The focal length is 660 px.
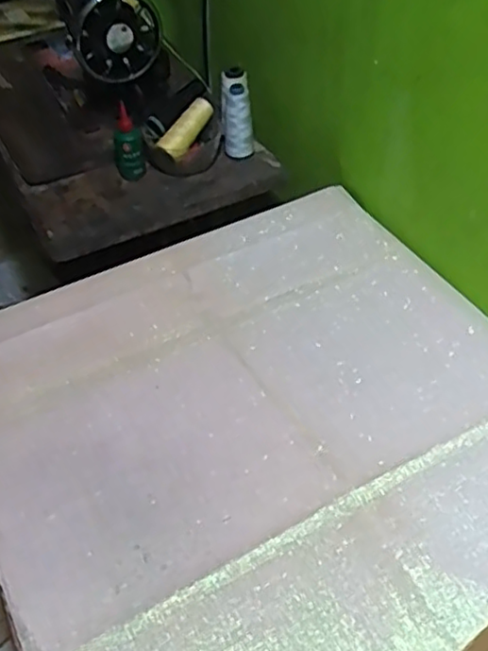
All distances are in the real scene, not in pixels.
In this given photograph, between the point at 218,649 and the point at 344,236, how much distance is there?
1.800ft

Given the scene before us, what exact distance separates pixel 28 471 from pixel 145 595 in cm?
18.4

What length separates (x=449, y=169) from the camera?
2.567ft

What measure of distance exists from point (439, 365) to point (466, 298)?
108mm

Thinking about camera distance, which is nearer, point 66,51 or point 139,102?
point 139,102

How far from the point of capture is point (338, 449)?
69.1cm

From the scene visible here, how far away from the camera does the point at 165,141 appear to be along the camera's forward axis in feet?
3.334

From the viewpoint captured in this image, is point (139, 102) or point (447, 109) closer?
point (447, 109)

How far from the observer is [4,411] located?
0.744 metres

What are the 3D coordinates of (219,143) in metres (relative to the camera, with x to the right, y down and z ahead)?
(-0.039, -0.291, 1.057)

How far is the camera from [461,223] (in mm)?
785

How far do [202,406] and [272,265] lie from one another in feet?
0.787

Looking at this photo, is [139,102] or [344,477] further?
[139,102]

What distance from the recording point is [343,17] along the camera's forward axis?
882mm

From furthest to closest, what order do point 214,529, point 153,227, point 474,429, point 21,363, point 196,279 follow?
point 153,227 > point 196,279 > point 21,363 > point 474,429 > point 214,529

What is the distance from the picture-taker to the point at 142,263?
89.2cm

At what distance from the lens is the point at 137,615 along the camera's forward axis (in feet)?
1.907

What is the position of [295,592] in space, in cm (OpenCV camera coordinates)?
(4.5, 23.5, 59.0)

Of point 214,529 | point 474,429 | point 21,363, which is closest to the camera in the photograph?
point 214,529

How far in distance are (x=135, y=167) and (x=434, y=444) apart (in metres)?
0.624

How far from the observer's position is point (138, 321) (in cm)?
82.3

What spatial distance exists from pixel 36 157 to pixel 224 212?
16.14 inches

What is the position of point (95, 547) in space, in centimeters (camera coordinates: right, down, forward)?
(-14.0, 20.9, 62.6)
